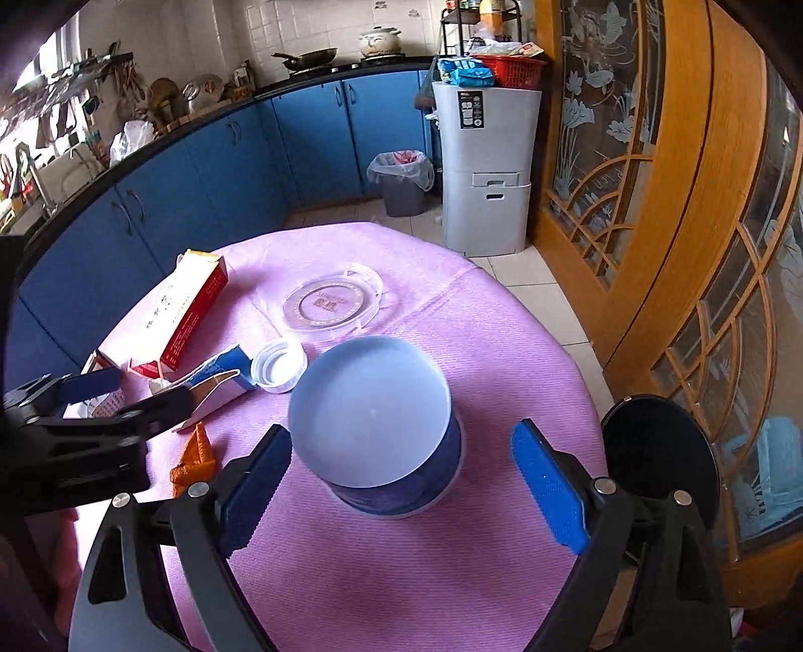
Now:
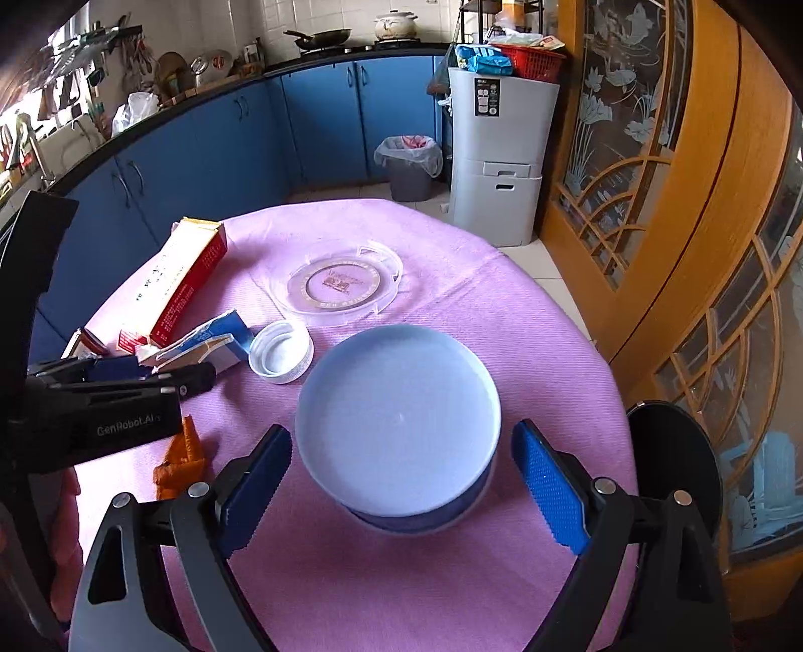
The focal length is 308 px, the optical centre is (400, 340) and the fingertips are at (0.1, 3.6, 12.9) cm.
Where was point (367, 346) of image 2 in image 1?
[345, 356]
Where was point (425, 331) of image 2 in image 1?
[392, 341]
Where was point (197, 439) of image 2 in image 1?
[208, 442]
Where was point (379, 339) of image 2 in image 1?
[356, 350]
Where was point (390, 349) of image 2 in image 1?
[363, 357]
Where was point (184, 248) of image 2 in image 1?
[189, 279]
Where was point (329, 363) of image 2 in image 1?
[314, 372]
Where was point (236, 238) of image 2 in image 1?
[236, 266]
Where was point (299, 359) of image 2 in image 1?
[295, 371]
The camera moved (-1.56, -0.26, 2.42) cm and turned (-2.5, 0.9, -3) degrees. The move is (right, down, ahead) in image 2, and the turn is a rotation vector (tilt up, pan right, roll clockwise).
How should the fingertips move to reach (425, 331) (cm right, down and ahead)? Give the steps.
Same point in image 1: (392, 341)
Lens distortion: small
Without the rotation = (392, 341) rotated by (2.5, -0.9, 3) degrees = (387, 327)
Parallax in x = 387 − 425 = -38 px
Pixels from centre = 387 − 400 = -13 px
Depth = (focal length × move right − pixels from centre × move ahead) ÷ parallax = (308 × (-1.56) − (-13) × 2.42) ÷ (-38) = (-480.48 − (-31.46)) ÷ (-38) = -449.02 ÷ (-38) = 11.8 cm
Right of the camera = (x − centre x) × depth ÷ focal length = (425 − 400) × 11.8 ÷ 308 = 1.0 cm
Down from the camera = (y − centre y) × depth ÷ focal length = (331 − 340) × 11.8 ÷ 308 = -0.3 cm
Offset = (right, down, depth) − fingertips = (1.0, -0.3, 11.8) − (0.1, 3.6, 12.9) = (0.9, -3.9, -1.1) cm
Is that point where the fingertips would close? no
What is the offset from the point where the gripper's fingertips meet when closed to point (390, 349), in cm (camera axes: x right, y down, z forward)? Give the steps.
Same point in image 1: (363, 357)
Lens distortion: small
Without the rotation = (363, 357) rotated by (2.5, -0.9, 3) degrees = (358, 341)
Parallax in x = 358 − 390 = -32 px
Pixels from centre = 358 − 400 = -42 px
Depth = (focal length × move right − pixels from centre × move ahead) ÷ parallax = (308 × (-1.56) − (-42) × 2.42) ÷ (-32) = (-480.48 − (-101.64)) ÷ (-32) = -378.84 ÷ (-32) = 11.8 cm
Right of the camera = (x − centre x) × depth ÷ focal length = (390 − 400) × 11.8 ÷ 308 = -0.4 cm
Down from the camera = (y − centre y) × depth ÷ focal length = (349 − 340) × 11.8 ÷ 308 = 0.3 cm
Offset = (right, down, depth) − fingertips = (-0.4, 0.3, 11.8) − (0.1, 3.6, 12.9) = (-0.5, -3.3, -1.1) cm
Is that point where the fingertips would close? no
